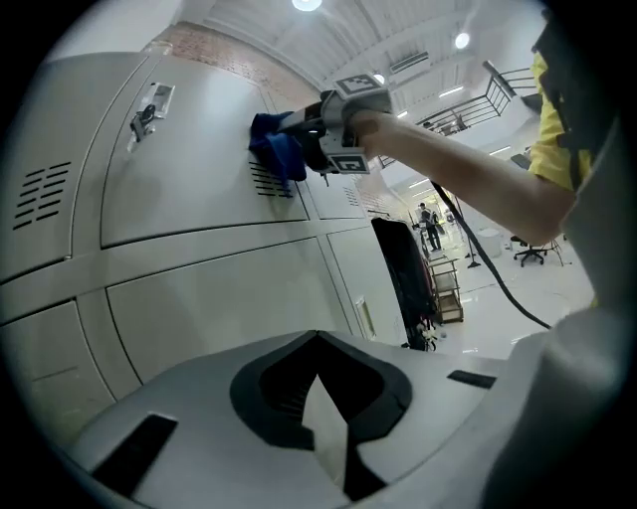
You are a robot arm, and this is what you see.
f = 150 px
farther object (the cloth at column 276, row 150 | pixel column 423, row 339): pixel column 423, row 339
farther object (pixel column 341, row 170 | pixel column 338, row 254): pixel column 338, row 254
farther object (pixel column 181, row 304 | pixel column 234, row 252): pixel column 234, row 252
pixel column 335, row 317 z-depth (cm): 23.4
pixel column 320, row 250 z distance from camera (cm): 25.7
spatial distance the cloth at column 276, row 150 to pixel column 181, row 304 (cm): 23.8
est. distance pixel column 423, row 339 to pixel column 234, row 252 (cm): 158.4
